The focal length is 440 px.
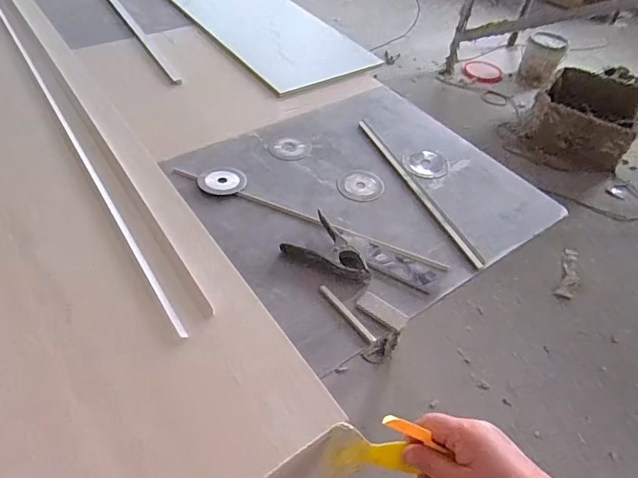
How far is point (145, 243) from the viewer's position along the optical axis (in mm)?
504

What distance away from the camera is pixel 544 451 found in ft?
4.428

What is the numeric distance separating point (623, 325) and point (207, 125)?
1.725 m

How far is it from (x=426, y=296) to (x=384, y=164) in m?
0.342

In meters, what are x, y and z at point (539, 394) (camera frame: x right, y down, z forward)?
(0.728, 0.513, 1.442)

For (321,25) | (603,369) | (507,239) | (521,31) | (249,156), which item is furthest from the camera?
(521,31)

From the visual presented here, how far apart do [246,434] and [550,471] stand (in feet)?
4.343

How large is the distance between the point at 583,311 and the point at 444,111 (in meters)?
1.393

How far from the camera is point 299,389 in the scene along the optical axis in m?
0.404

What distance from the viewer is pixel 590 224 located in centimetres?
194.3

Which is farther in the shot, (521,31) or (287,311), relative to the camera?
(521,31)

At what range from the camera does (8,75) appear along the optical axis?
71.8 centimetres

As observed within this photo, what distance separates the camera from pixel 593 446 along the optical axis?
1.361 m

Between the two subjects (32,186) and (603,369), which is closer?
(32,186)

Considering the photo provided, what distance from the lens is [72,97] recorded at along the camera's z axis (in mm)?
683

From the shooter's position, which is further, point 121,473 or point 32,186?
point 32,186

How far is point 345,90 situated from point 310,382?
91.0 centimetres

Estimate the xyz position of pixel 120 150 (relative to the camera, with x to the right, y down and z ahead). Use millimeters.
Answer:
(-269, -120, 610)

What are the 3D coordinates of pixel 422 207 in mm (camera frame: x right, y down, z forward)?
(208, -63, 887)

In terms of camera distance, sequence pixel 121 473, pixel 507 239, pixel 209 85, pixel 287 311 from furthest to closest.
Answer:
pixel 209 85
pixel 507 239
pixel 287 311
pixel 121 473

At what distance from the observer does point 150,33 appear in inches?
50.61

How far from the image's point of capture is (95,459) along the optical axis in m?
0.356

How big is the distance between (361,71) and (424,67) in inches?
63.24
